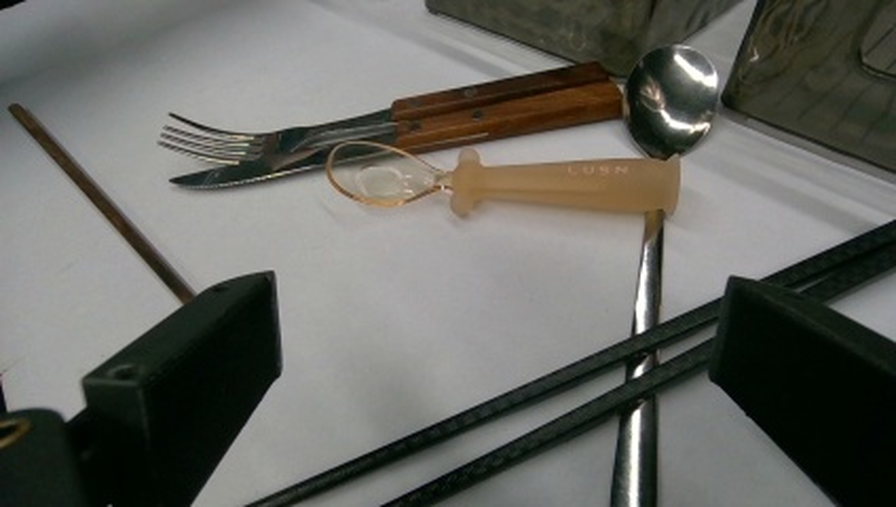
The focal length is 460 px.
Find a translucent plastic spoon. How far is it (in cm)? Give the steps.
Position in the image: (375, 172)
Edges: (328, 174), (676, 191)
Size in the image = sqrt((676 - 328)^2 + (191 - 174)^2) = 348 px
Physical size ≈ 13.7 cm
Depth = focal length * physical size / size in the image = 460 * 13.7 / 348 = 18.1 cm
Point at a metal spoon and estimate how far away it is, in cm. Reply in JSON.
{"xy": [670, 102], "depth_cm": 17.6}
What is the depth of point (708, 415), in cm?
11.9
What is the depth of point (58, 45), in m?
0.343
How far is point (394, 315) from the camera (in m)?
0.151
